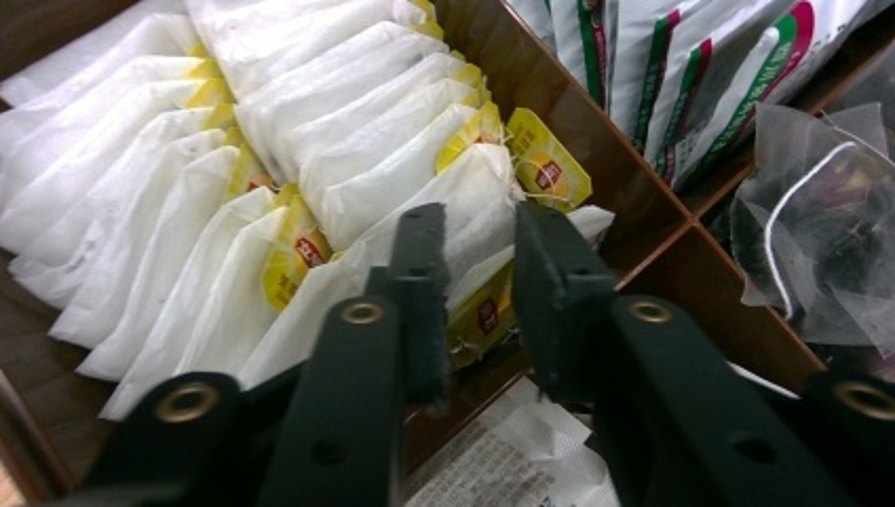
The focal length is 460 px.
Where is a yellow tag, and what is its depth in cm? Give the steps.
Pixel: (300, 252)
Edges: (279, 310), (313, 219)
Span in pixels = √((313 − 279)² + (310 − 219)²) = 97 px
Real span ≈ 2.4 cm
Depth = focal length × real span ÷ span in pixels = 460 × 2.4 ÷ 97 = 11.4 cm
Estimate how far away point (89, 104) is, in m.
0.104
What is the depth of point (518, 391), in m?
0.112
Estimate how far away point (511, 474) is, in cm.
9.7
